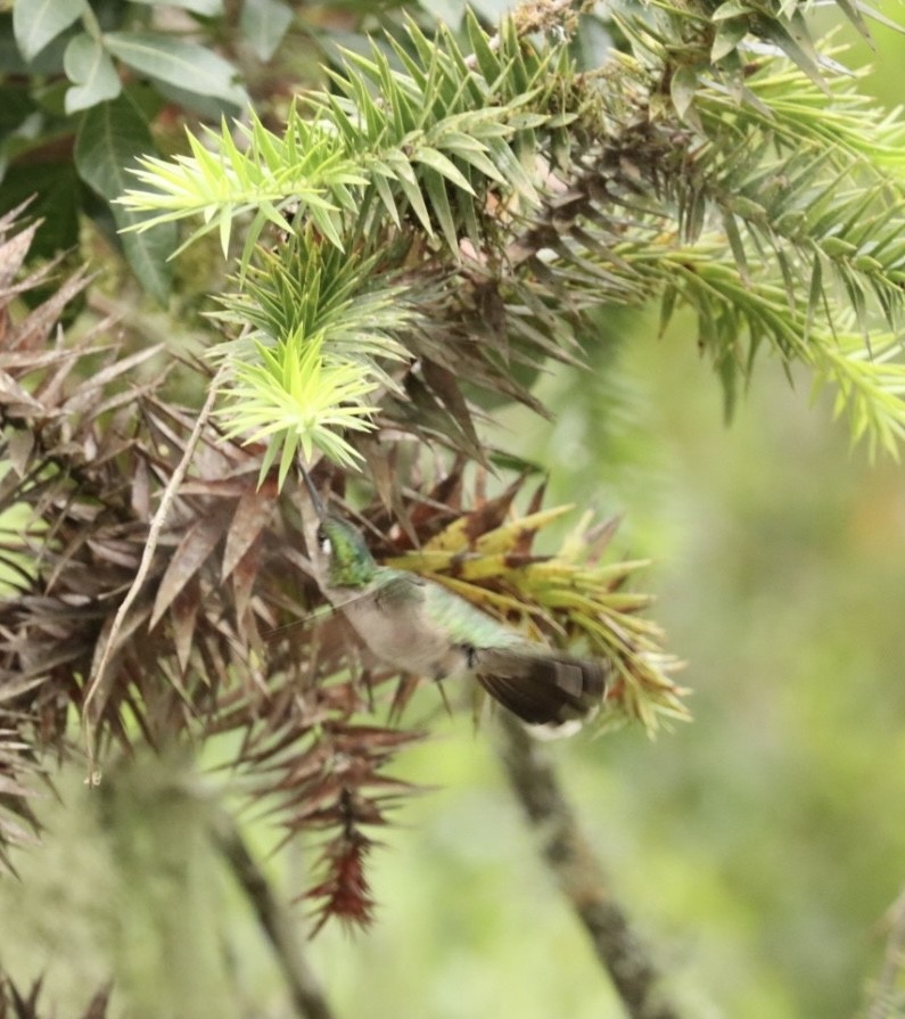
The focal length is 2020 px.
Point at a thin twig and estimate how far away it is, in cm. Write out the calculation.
Location: (144, 570)
Edge pixels: (89, 779), (222, 366)
Apparent size = √((222 - 89)² + (779 - 366)²) = 434 px
Physical size ≈ 10.7 cm
Depth = focal length × physical size / apparent size = 2020 × 10.7 / 434 = 49.8 cm
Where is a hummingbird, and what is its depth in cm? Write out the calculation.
Location: (451, 633)
Edge pixels: (319, 547), (592, 715)
Apparent size = √((592 - 319)² + (715 - 547)²) = 321 px
Physical size ≈ 8.7 cm
Depth = focal length × physical size / apparent size = 2020 × 8.7 / 321 = 54.7 cm
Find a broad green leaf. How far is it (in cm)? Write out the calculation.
Location: (110, 178)
Edge pixels: (97, 105), (163, 303)
Apparent size = √((163 - 97)² + (303 - 105)²) = 209 px
Physical size ≈ 6.4 cm
Depth = focal length × physical size / apparent size = 2020 × 6.4 / 209 = 61.9 cm
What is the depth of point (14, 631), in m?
0.538
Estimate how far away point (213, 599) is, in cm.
53.5
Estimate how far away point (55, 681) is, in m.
0.539
